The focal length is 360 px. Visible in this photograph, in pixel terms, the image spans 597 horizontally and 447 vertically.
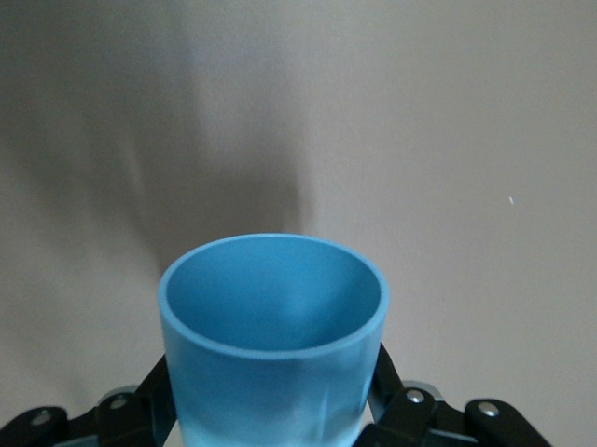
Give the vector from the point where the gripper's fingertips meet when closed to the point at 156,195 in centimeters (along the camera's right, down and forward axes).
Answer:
(-6.4, -7.5, 2.1)

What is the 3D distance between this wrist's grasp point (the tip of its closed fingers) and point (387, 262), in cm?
9.5

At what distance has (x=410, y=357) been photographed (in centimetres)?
24.3

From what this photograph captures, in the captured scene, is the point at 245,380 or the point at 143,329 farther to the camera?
the point at 143,329

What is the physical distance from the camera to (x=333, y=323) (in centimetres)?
15.5

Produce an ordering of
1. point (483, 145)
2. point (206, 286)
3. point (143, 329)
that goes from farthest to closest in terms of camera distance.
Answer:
1. point (483, 145)
2. point (143, 329)
3. point (206, 286)

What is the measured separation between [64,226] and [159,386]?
103 mm

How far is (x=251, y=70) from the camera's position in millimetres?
182

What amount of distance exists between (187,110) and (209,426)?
141mm

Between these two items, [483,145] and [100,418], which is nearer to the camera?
[100,418]

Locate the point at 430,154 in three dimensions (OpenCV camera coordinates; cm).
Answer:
(7.7, -4.2, 21.5)

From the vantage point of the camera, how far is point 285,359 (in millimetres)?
94

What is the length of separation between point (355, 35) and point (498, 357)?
0.24 meters

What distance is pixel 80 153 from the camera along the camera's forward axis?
0.17 meters

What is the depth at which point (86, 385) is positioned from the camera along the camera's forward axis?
0.20m

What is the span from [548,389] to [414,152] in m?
0.23

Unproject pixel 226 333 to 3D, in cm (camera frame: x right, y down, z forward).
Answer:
(-3.2, 4.7, 15.7)

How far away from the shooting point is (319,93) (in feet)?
0.63

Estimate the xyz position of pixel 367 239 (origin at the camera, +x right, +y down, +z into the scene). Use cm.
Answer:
(4.0, 0.9, 21.6)

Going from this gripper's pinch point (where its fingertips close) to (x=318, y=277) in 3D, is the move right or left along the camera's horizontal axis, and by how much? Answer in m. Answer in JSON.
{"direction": "right", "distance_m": 0.018}

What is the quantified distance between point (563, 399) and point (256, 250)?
0.970 ft

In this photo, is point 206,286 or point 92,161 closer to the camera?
point 206,286

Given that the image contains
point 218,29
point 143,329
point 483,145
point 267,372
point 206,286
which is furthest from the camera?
point 483,145

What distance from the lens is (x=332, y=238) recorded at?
21.1 cm

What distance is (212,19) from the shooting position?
0.17 meters

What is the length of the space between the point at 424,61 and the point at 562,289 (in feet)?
0.64

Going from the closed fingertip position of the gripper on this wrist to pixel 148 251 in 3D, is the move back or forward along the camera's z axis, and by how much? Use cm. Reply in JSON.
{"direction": "forward", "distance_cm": 2.6}
